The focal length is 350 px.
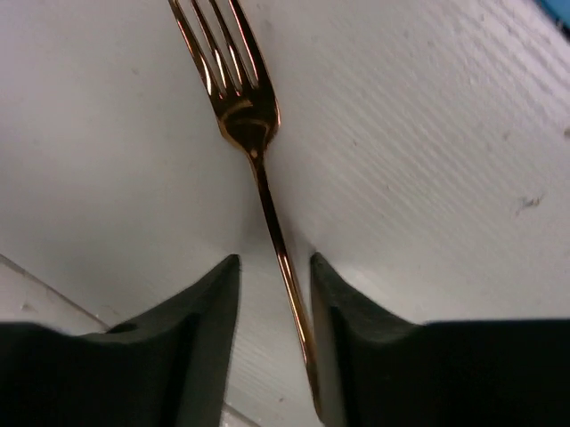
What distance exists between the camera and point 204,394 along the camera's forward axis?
87mm

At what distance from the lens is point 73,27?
0.122 meters

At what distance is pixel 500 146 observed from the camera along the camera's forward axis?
118mm

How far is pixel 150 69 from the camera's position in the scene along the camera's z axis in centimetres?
12.5

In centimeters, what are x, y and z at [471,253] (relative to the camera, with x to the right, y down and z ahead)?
(7.2, 1.5, 13.7)

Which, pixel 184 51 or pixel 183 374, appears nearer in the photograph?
pixel 183 374

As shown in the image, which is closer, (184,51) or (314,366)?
(184,51)

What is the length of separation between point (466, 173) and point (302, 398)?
13.9 cm

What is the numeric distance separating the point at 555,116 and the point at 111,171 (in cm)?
16.3

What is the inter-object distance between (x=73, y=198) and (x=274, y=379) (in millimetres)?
130

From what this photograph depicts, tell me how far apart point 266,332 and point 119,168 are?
0.099 m

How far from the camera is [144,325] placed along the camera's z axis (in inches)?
3.02

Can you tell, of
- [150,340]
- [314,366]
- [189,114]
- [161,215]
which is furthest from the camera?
[314,366]

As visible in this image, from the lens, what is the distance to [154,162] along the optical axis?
0.459 ft

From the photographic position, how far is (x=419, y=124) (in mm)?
119

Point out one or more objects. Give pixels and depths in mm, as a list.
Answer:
- copper fork [242, 110]: 123 mm

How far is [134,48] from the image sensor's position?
122 millimetres

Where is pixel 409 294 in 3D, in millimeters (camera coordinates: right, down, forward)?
(52, 33, 149)
